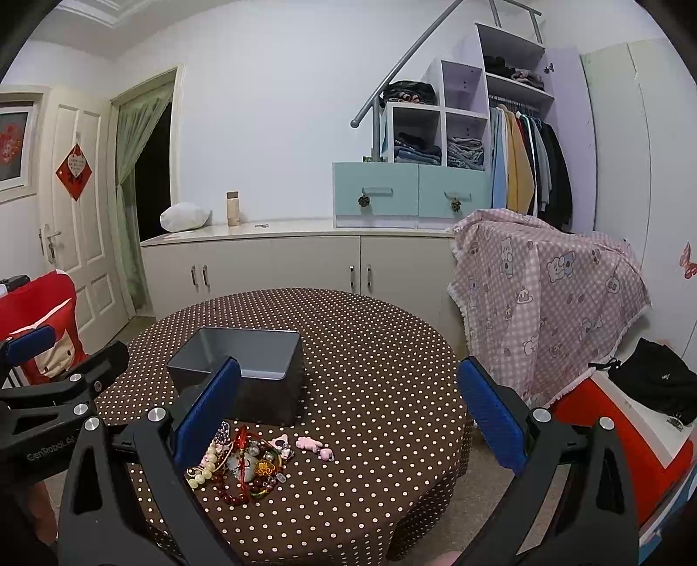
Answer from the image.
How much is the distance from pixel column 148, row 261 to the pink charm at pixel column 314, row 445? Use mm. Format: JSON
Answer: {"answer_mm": 1364}
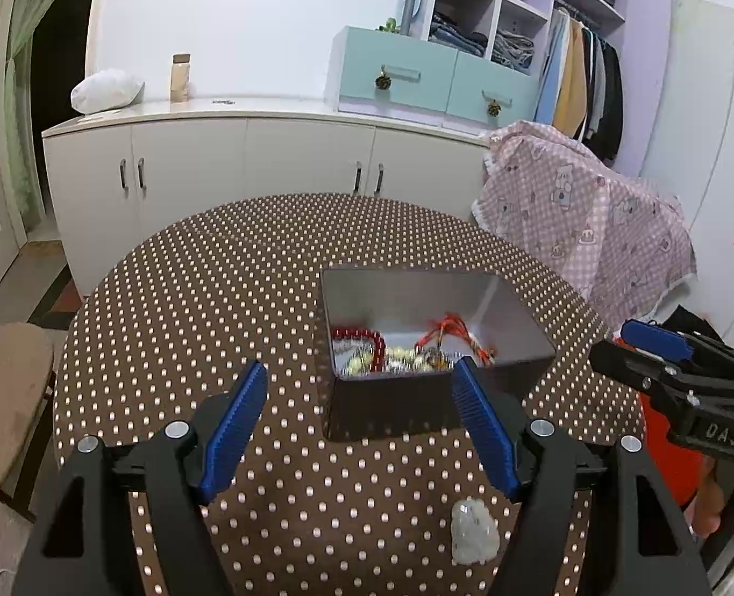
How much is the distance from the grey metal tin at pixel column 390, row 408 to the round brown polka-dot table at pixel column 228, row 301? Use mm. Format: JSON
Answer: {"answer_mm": 171}
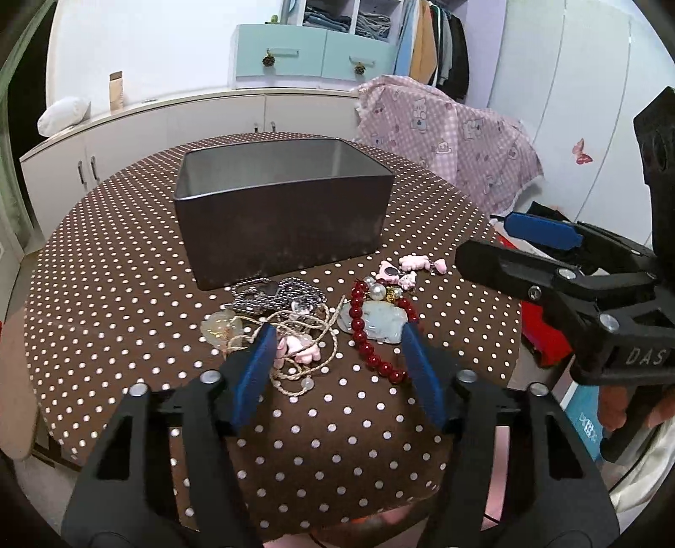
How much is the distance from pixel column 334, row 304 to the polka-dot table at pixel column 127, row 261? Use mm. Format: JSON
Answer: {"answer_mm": 170}
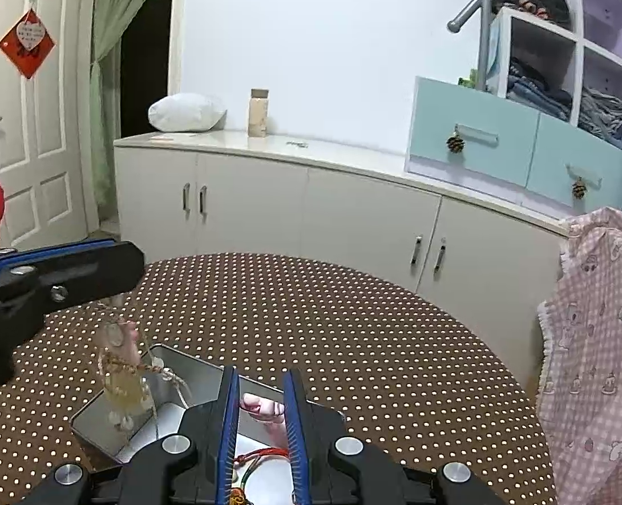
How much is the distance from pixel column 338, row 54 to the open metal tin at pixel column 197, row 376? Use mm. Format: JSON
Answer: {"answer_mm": 1338}
